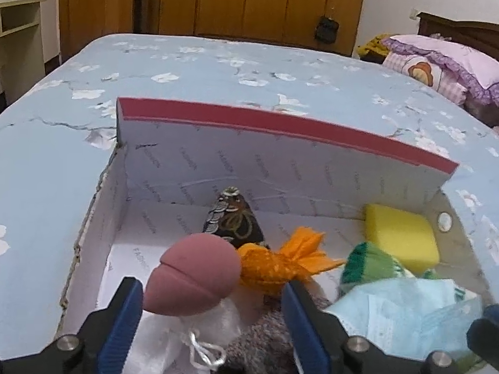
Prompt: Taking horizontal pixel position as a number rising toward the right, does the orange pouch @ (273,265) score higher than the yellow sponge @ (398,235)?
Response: no

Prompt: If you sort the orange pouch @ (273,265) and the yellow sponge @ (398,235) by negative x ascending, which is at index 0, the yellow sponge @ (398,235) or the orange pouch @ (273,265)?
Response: the yellow sponge

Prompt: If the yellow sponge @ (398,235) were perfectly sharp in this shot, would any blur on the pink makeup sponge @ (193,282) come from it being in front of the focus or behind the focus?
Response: in front of the focus

